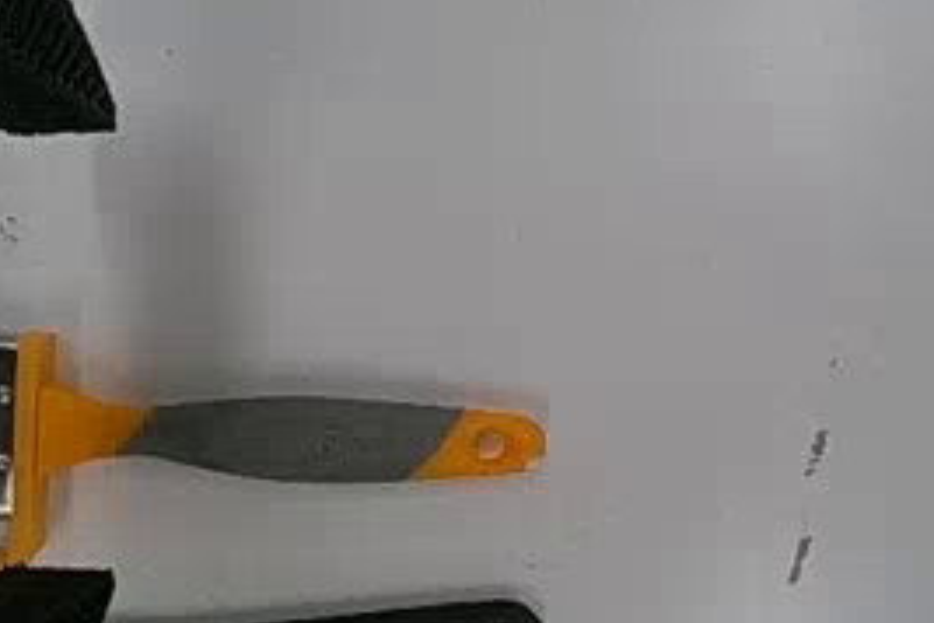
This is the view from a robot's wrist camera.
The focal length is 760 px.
- open gripper how much for the brush handle located at column 285, row 439?
- Somewhere near 2.2 centimetres.
- Can you tell how far the brush handle located at column 285, row 439 is from the camera?
- I'd estimate 20.5 centimetres.
- Longest visible extent of the brush handle located at column 285, row 439?
- I'd say 11.4 centimetres.
